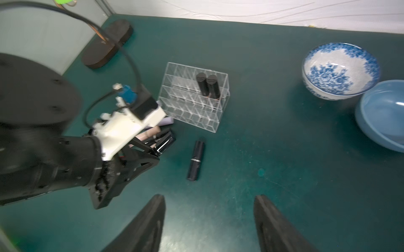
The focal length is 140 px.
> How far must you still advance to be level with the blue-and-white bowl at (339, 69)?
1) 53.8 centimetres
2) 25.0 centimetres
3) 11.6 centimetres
2) 25.0 centimetres
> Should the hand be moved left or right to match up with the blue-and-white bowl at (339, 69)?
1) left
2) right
2) right
